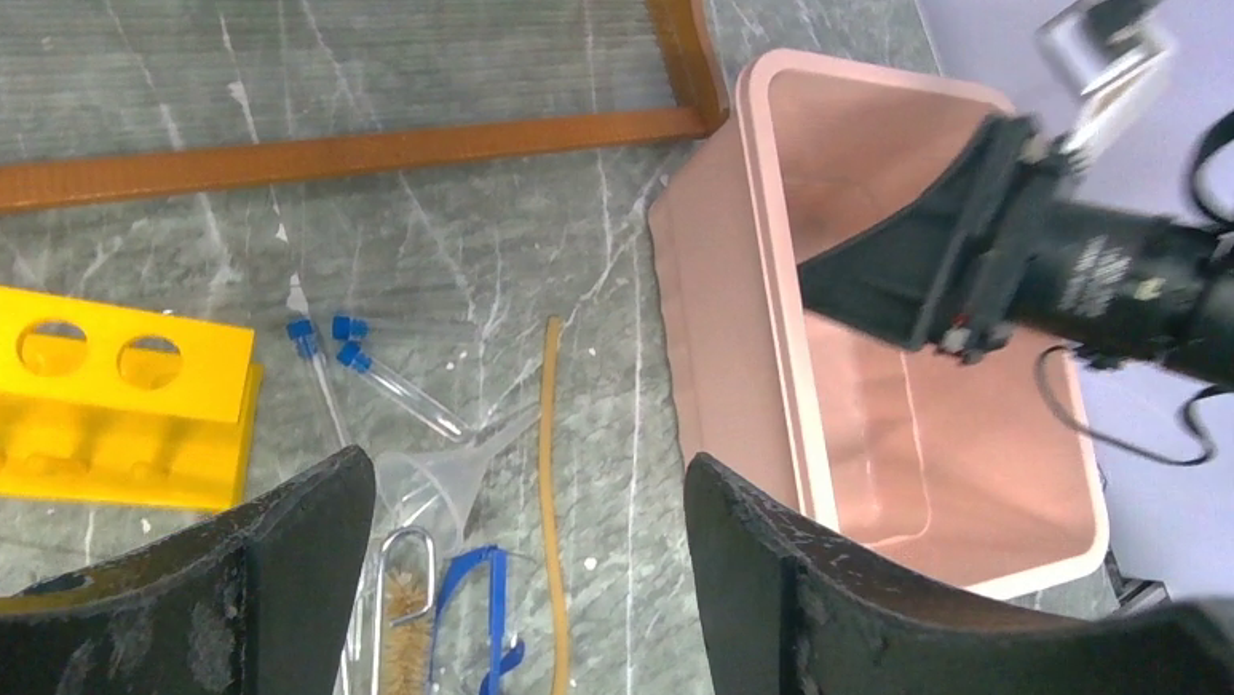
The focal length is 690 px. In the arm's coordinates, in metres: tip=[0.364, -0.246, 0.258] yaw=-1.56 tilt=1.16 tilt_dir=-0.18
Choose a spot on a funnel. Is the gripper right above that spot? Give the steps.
Funnel: pixel (428, 481)
Spot straight below the gripper: (361, 507)
Error right in the image ≈ 0.035 m
Error up in the image ≈ 0.016 m
Image right, in the arm's axes = (cos(yaw), sin(yaw)) = (cos(-1.56), sin(-1.56)) = (0.011, -1.000)
Image up, in the arm's axes = (-sin(yaw), cos(yaw)) = (1.000, 0.011)
Move = error right × image right + error up × image up = 0.035 × (0.011, -1.000) + 0.016 × (1.000, 0.011) = (0.016, -0.035) m
Goal = tip + move = (0.364, -0.246) + (0.016, -0.035) = (0.380, -0.281) m
Distance to move = √(0.016² + (-0.035)²) = 0.038 m
Lined up (within 0.02 m)? 0.038 ≥ 0.02, so no
